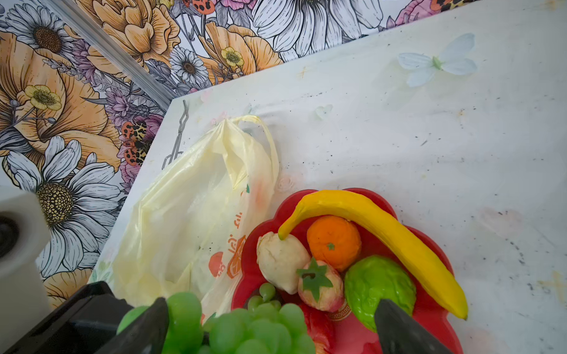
> Give me the depth of the red plate at 356,350. Report lengths in inches. Reply in plain English.
That's 9.5 inches.
> Pixel 359,143 — depth, in inches? Reply in plain English.
The camera is 14.3 inches from pixel 359,143.
> Give me the direct distance from the red plate at 356,350 to pixel 351,22. Report lengths in inches. Reply in plain English.
It's about 21.9 inches.
> farther from camera: pixel 351,22 or pixel 68,23? Reply in plain English.
Pixel 68,23 is farther.
